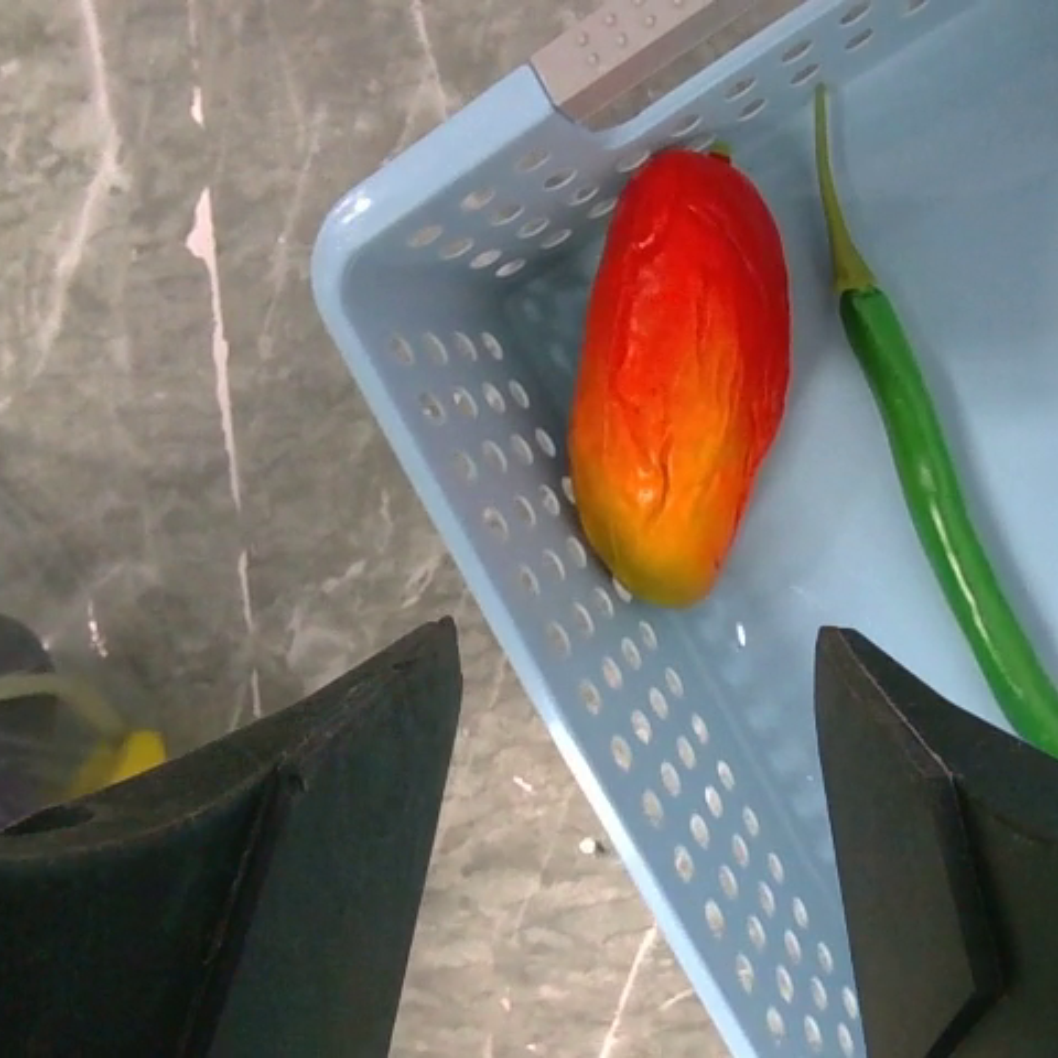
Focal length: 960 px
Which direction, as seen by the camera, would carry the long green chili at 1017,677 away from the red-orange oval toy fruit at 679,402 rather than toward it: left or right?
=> right
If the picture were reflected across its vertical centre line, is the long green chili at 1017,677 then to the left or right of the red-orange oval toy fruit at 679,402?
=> left
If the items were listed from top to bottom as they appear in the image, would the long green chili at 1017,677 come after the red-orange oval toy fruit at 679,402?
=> yes
